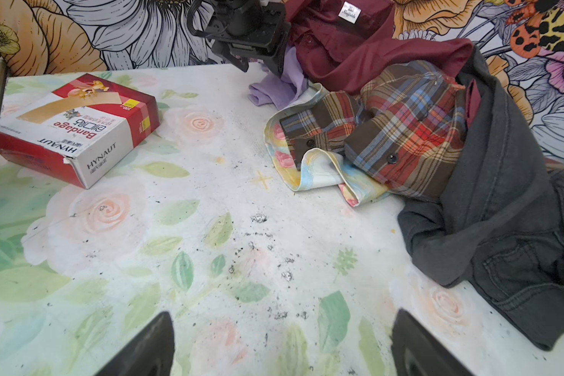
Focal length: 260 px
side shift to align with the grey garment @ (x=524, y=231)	right by 242mm
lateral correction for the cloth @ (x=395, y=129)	right by 139mm
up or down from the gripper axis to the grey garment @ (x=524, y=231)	down
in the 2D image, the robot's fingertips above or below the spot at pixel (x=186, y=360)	above
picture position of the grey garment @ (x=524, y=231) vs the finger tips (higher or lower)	higher
